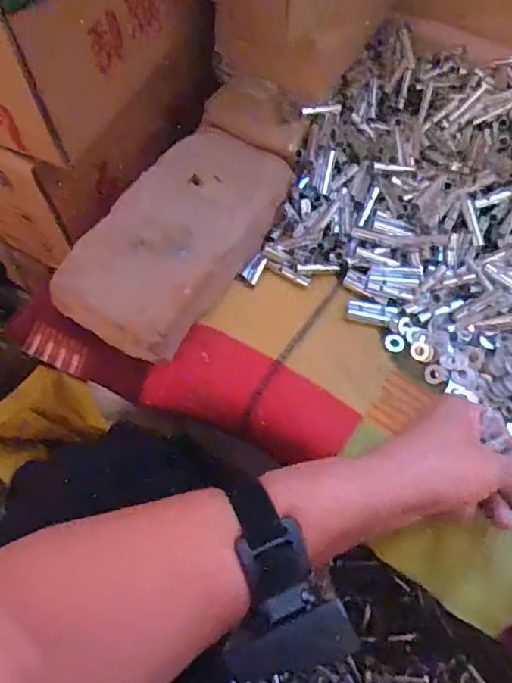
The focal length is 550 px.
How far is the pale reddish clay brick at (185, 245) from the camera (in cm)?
47.4
